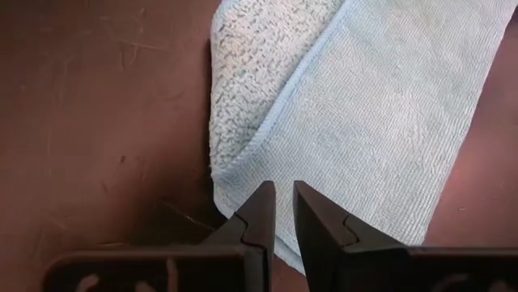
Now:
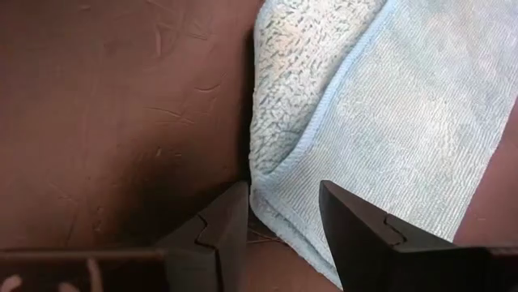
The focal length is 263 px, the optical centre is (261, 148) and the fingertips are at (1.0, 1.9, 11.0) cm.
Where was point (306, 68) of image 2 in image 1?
[262, 67]
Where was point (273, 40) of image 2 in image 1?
[225, 42]
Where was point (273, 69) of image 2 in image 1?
[226, 69]
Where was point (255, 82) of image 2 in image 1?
[212, 83]
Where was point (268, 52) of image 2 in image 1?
[221, 53]
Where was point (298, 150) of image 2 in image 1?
[254, 143]
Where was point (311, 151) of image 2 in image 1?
[268, 144]
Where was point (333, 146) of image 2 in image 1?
[295, 140]
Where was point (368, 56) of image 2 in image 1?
[328, 53]
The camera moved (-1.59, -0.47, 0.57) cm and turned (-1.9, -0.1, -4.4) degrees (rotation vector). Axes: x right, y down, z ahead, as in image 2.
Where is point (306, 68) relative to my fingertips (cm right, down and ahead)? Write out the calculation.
Same point in image 1: (262, 67)
Lens distortion: small
Without the rotation = (262, 67) rotated by (1.9, 0.1, 4.4) degrees = (269, 58)
Shift in x = 269 - 306 = -37 px
Pixels from centre = 269 - 261 = 8 px
Depth = (focal length * move right - pixels from centre * move ahead) / shift = (263 * (-1.59) - 8 * 0.57) / (-37) = (-418.17 - 4.56) / (-37) = -422.73 / (-37) = 11.4 cm
Right of the camera = (x - centre x) * depth / focal length = (306 - 261) * 11.4 / 263 = 2.0 cm
Down from the camera = (y - centre y) * depth / focal length = (68 - 148) * 11.4 / 263 = -3.5 cm
Offset = (right, down, depth) - fingertips = (2.0, -3.5, 11.4) - (1.0, 1.9, 11.0) = (1.0, -5.4, 0.4) cm
Is that point where the fingertips would close? no
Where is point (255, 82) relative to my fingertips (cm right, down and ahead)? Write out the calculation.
Same point in image 1: (212, 83)
Lens distortion: small
Without the rotation = (212, 83) rotated by (1.9, 0.1, 4.4) degrees = (218, 70)
Shift in x = 218 - 255 = -37 px
Pixels from centre = 218 - 261 = -43 px
Depth = (focal length * move right - pixels from centre * move ahead) / shift = (263 * (-1.59) - (-43) * 0.57) / (-37) = (-418.17 - (-24.51)) / (-37) = -393.66 / (-37) = 10.6 cm
Right of the camera = (x - centre x) * depth / focal length = (255 - 261) * 10.6 / 263 = -0.2 cm
Down from the camera = (y - centre y) * depth / focal length = (82 - 148) * 10.6 / 263 = -2.7 cm
Offset = (right, down, depth) - fingertips = (-0.2, -2.7, 10.6) - (1.0, 1.9, 11.0) = (-1.2, -4.6, -0.4) cm
Is that point where the fingertips would close? no
